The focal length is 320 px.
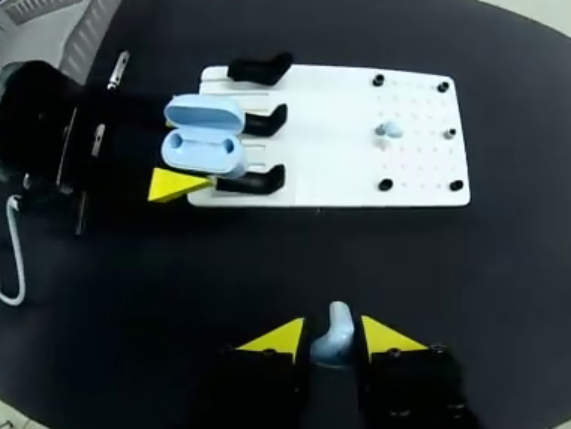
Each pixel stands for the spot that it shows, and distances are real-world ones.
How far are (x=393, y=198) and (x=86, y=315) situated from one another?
36.7 centimetres

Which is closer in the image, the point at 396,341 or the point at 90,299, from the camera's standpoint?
the point at 396,341

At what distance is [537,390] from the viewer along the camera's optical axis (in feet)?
0.877

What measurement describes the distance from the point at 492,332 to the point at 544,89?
0.360m

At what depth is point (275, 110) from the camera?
0.290 m

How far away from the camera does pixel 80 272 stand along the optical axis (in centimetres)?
30.8

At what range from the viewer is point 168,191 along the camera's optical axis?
18.1cm

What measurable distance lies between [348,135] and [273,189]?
0.327ft

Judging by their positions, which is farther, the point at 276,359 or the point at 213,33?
the point at 213,33

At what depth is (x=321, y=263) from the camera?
0.303 m

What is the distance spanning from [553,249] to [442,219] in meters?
0.176

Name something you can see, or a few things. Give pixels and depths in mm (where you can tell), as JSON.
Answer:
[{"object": "open case", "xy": [200, 131], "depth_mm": 172}, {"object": "earbud", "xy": [333, 327]}]

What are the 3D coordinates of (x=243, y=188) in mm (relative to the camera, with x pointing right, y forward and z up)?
(-39, 291, 24)

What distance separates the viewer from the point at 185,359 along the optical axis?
0.293 meters

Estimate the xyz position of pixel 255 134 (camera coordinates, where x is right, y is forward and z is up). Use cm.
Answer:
(-3.1, 30.5, 7.8)

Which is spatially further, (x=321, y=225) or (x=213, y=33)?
(x=213, y=33)

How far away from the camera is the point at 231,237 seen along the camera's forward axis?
0.308m

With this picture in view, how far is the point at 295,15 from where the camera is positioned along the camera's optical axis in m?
0.345
